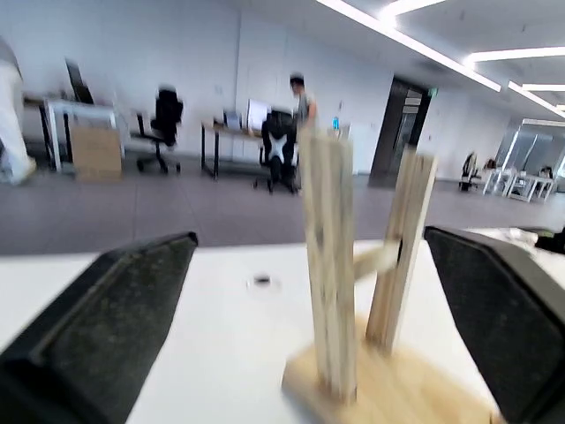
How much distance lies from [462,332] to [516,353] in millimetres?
20

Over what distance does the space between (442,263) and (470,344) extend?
25 mm

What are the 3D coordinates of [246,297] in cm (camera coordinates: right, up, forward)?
(-7.5, -10.3, 38.3)

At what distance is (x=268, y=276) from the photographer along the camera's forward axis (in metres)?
0.442

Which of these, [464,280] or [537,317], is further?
[464,280]

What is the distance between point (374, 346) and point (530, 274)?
27.2 centimetres

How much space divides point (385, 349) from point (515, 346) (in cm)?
26.7

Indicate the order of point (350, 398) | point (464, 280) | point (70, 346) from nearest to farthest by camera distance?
point (70, 346) → point (464, 280) → point (350, 398)

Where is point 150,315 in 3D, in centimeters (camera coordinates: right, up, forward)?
(-4.0, -2.4, 7.2)

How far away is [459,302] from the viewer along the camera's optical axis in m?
0.079

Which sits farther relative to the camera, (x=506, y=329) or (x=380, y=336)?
(x=380, y=336)

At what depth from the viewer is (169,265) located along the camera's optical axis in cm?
8.0

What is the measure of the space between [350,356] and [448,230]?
0.162 metres

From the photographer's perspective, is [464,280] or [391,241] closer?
[464,280]

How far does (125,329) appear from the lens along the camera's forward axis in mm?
63

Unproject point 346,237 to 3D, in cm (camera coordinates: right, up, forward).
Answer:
(3.1, -0.8, 17.5)

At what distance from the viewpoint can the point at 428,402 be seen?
24.4 cm

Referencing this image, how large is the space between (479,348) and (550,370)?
19 millimetres

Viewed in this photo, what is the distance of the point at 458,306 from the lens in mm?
79

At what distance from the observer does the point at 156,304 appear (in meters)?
0.075

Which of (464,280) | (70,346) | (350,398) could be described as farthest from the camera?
(350,398)

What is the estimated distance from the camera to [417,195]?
0.237 meters

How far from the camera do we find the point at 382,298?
289mm
